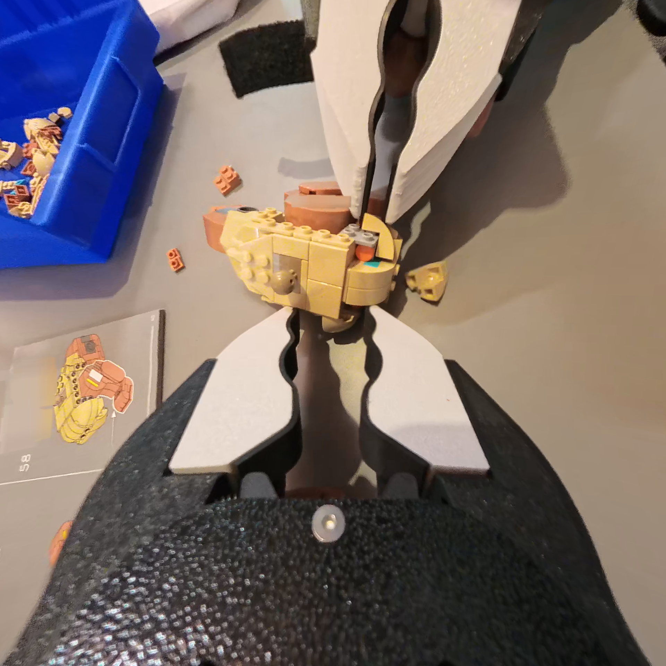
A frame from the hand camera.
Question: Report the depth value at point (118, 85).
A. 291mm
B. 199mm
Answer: B.

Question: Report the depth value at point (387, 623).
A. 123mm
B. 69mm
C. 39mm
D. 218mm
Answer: C.

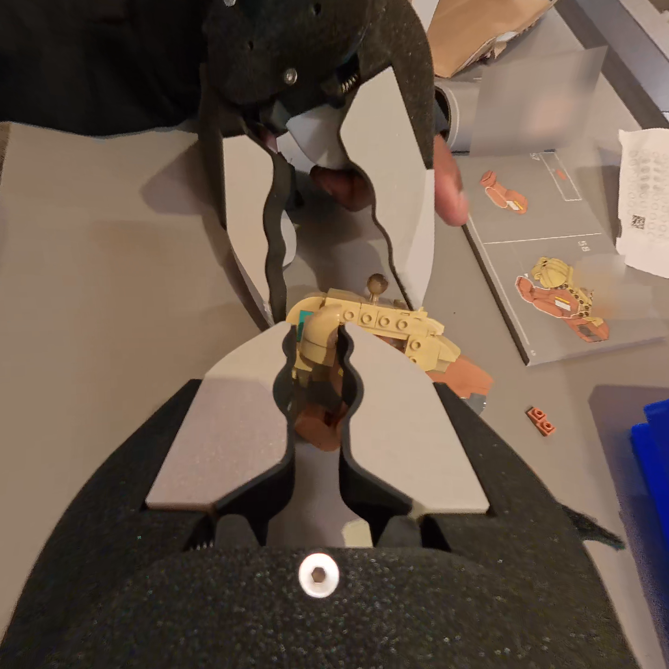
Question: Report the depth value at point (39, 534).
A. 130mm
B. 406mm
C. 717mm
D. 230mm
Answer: A.

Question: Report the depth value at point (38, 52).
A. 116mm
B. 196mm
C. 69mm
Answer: B.

